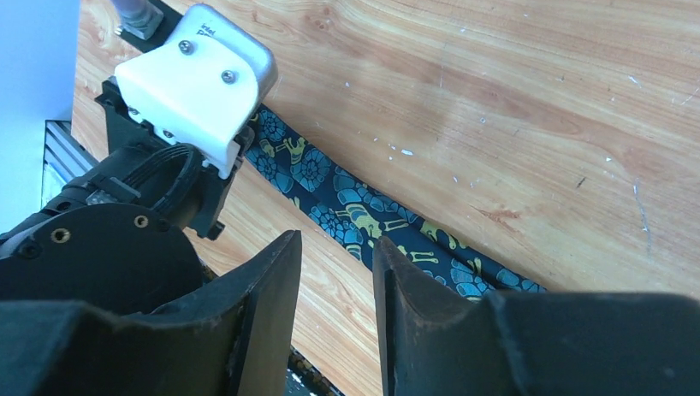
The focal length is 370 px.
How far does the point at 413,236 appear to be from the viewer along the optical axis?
247mm

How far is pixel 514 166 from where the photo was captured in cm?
21.7

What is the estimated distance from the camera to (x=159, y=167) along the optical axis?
190mm

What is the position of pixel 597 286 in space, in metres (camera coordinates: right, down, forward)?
(0.137, 0.049, 0.202)

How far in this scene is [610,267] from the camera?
197 mm

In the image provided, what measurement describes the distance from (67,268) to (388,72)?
215mm

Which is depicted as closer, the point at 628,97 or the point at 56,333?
the point at 56,333

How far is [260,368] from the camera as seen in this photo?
86mm

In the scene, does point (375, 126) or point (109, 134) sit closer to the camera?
point (109, 134)

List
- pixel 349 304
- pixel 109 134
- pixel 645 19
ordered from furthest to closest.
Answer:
1. pixel 349 304
2. pixel 109 134
3. pixel 645 19

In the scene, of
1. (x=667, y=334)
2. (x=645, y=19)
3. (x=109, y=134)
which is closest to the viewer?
(x=667, y=334)

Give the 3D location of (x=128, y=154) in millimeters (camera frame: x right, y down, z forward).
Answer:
(-118, -23, 194)

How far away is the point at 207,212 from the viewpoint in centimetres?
22.2

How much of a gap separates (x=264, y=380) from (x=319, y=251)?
219 millimetres

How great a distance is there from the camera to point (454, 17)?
22.5 centimetres

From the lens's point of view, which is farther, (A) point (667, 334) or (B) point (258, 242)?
(B) point (258, 242)

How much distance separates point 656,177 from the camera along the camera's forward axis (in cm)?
18.1

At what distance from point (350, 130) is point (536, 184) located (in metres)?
0.134

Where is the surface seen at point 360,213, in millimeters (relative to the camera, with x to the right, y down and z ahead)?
(8, 11, 268)

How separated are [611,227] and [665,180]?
3.3 cm

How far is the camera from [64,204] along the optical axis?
0.167 m

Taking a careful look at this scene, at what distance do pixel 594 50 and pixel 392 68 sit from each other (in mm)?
117
